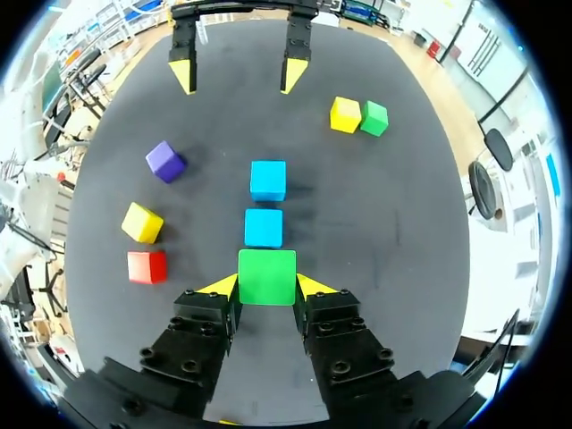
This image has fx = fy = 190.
Question: Could you estimate how far the spot at pixel column 146, row 194 is from the camera?
Answer: 7.4 in

Question: How do the spot at pixel column 419, row 102 and the spot at pixel column 324, row 259 compare, which is closer to the camera?
Answer: The spot at pixel column 324, row 259

Question: Could you figure out which of the spot at pixel column 362, row 189 and the spot at pixel column 299, row 341 is farther away?
Answer: The spot at pixel column 362, row 189

